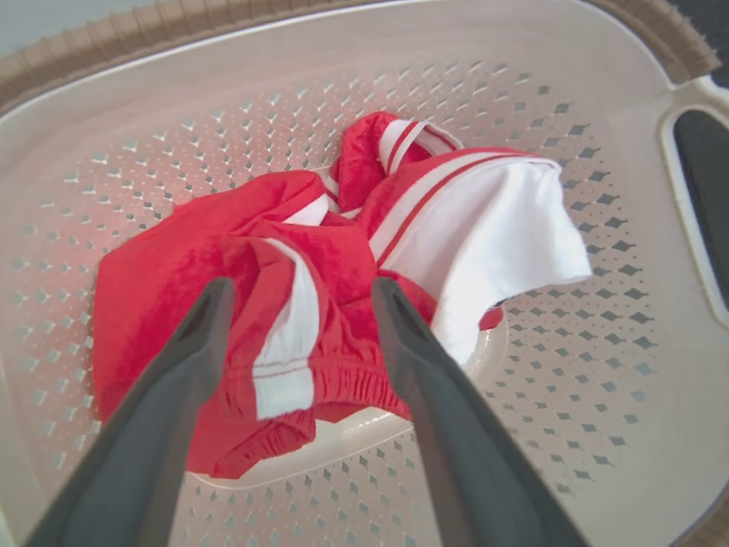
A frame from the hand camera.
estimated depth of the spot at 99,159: 12.9 centimeters.
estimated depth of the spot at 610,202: 20.2 centimeters.
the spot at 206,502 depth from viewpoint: 21.0 centimeters.
